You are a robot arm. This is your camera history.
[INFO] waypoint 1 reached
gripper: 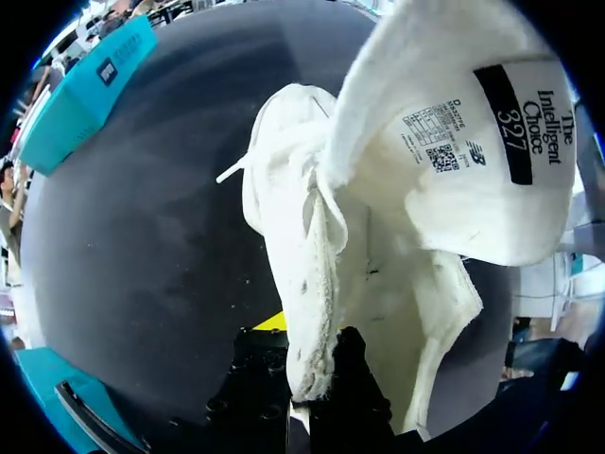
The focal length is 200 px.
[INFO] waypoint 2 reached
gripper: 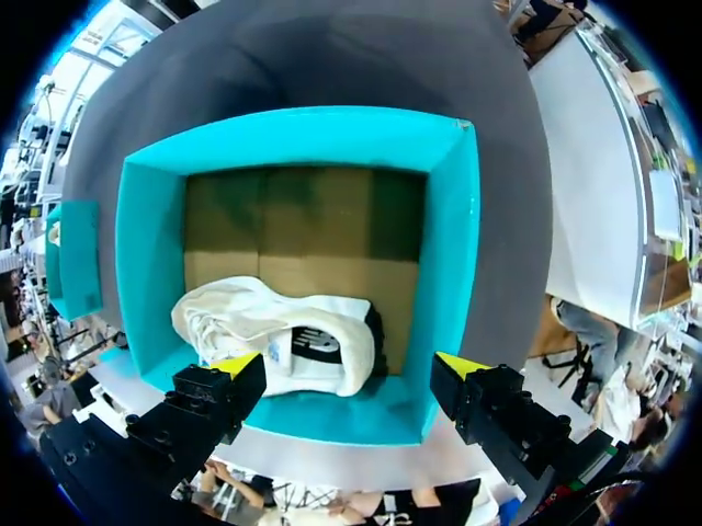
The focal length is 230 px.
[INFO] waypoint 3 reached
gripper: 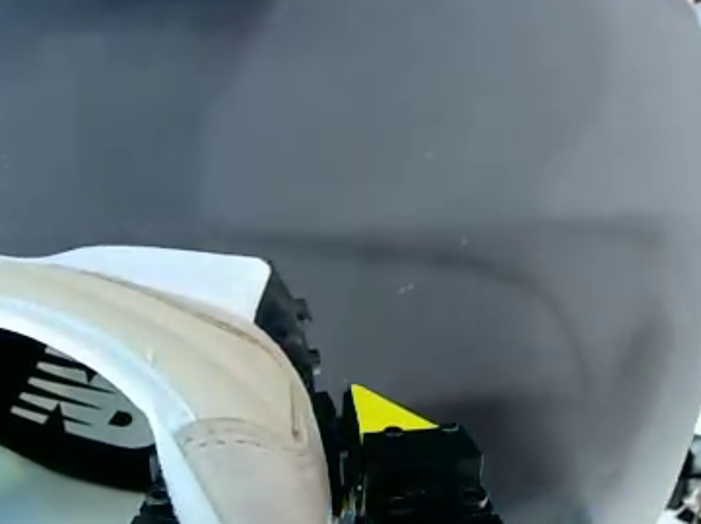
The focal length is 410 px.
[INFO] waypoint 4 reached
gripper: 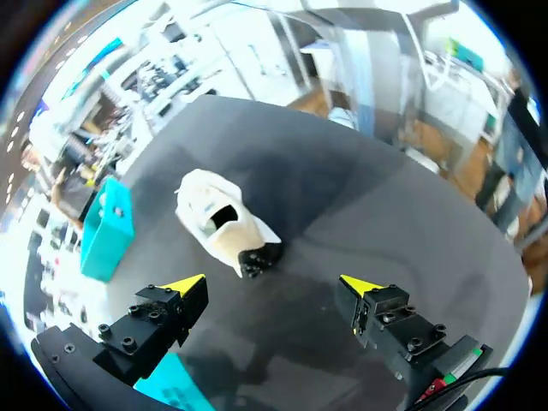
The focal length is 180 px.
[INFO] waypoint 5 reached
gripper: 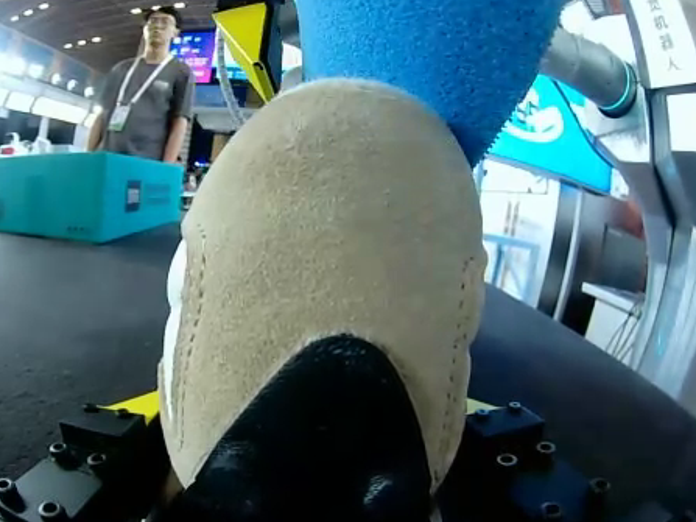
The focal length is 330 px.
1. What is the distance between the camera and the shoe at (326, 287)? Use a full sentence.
From the viewpoint of this photo, the shoe at (326, 287) is 57mm away.
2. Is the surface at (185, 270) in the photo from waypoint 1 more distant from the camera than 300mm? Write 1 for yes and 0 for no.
0
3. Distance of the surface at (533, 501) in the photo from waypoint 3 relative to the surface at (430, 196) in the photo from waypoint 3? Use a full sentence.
Between the surface at (430, 196) in the photo from waypoint 3 and the surface at (533, 501) in the photo from waypoint 3, the distance is 296mm.
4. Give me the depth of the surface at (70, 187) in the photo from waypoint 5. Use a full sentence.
The distance from the camera to the surface at (70, 187) in the photo from waypoint 5 is 356mm.
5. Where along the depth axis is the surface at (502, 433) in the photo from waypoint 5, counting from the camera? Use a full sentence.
Measured from the camera, the surface at (502, 433) in the photo from waypoint 5 is 66mm away.
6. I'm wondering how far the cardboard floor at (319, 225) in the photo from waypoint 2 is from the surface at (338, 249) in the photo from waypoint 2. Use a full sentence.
Going straight from the surface at (338, 249) in the photo from waypoint 2 to the cardboard floor at (319, 225) in the photo from waypoint 2 covers 38mm.
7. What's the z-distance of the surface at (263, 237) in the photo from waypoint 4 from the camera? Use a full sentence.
Seen from the camera, the surface at (263, 237) in the photo from waypoint 4 lies at a depth of 278mm.
